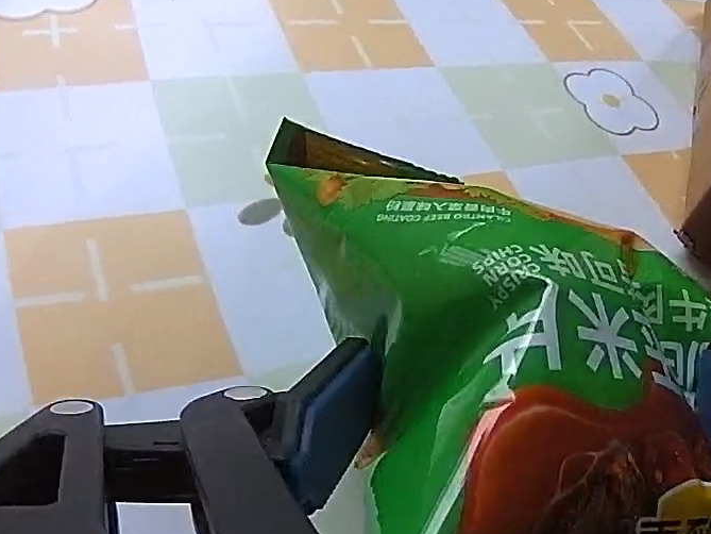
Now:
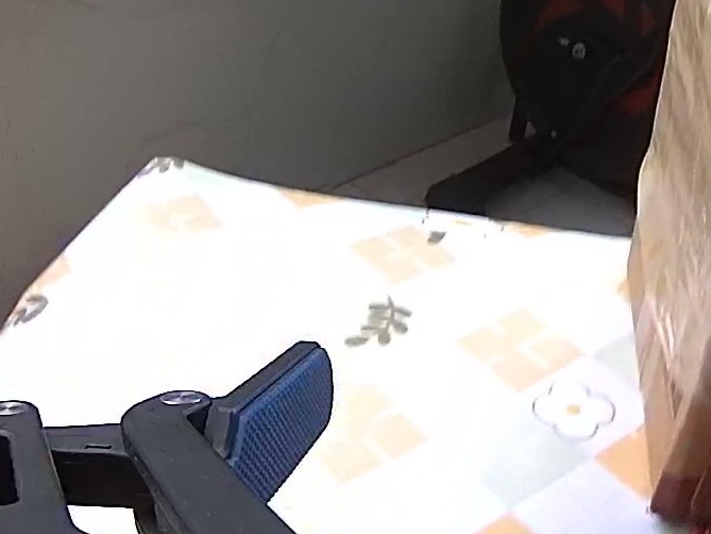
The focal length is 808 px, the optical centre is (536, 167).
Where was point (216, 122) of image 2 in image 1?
out of view
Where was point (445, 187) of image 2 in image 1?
out of view
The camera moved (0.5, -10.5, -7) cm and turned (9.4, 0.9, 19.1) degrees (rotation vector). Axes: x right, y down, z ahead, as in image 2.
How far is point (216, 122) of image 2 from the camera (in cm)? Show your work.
Match in image 1: out of view, so can't triangulate
Depth by eye ≈ 117.7 cm
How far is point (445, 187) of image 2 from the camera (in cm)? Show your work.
Match in image 1: out of view, so can't triangulate
Depth by eye ≈ 145.0 cm
